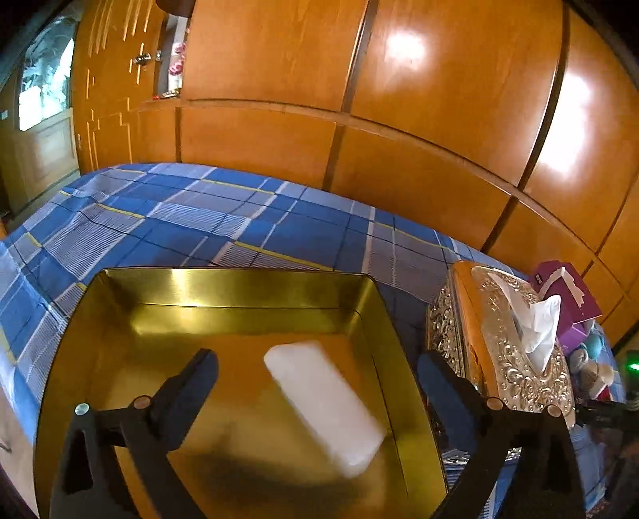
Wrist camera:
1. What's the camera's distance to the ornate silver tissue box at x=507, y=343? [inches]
4.9 inches.
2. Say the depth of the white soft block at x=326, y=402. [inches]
6.4 inches.
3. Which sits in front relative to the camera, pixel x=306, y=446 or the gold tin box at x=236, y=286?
Pixel x=306, y=446.
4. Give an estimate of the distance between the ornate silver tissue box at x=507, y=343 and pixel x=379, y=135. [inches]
15.5 inches.
